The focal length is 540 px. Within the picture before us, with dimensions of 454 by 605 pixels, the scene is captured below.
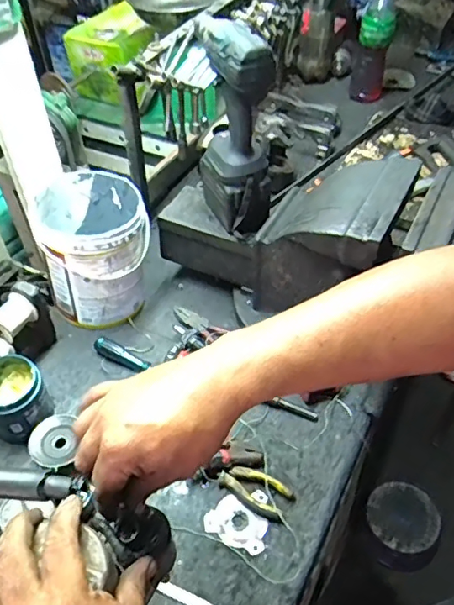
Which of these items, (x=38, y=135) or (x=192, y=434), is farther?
(x=38, y=135)

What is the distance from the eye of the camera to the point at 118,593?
0.373m

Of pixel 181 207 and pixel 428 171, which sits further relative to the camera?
pixel 428 171

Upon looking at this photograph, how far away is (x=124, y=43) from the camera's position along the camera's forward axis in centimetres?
143.3

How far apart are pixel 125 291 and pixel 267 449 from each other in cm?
34.9

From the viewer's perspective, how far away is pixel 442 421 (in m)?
1.517

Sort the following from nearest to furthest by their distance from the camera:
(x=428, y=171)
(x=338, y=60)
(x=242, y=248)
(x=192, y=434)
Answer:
(x=192, y=434) < (x=242, y=248) < (x=428, y=171) < (x=338, y=60)

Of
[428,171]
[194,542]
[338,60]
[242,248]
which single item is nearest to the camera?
[194,542]

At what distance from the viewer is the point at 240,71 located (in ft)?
2.179

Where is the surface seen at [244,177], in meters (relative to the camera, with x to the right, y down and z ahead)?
(0.025, -0.184, 0.804)

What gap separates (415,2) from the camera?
1.621 metres

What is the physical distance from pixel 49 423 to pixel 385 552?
107.7 centimetres

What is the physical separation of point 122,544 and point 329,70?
1.484m

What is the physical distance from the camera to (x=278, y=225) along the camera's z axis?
81.4cm

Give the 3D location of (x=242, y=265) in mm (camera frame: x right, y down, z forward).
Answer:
(25, -60, 891)

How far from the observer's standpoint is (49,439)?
73.9cm

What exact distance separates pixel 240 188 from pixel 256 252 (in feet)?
0.327

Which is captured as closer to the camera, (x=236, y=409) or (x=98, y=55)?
(x=236, y=409)

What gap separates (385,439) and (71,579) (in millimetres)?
1411

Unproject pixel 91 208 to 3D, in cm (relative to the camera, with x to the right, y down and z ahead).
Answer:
(-23.6, -16.2, 93.8)

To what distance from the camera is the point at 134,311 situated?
93.5 cm

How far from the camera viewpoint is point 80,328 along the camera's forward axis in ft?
3.082

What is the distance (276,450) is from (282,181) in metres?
0.653
